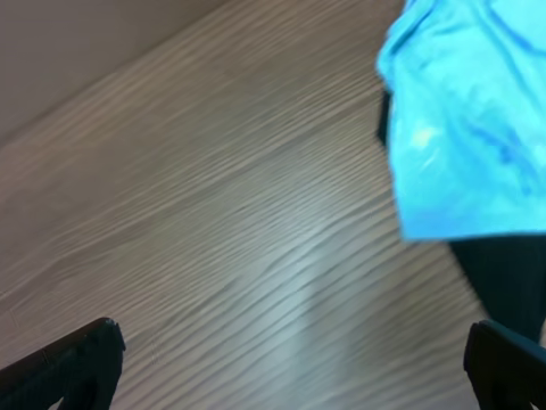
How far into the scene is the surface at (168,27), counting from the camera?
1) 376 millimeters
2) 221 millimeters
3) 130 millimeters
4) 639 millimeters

1)

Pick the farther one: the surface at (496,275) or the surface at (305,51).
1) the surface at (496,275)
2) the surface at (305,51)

2)

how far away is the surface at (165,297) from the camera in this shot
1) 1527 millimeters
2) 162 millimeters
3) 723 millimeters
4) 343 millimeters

4)

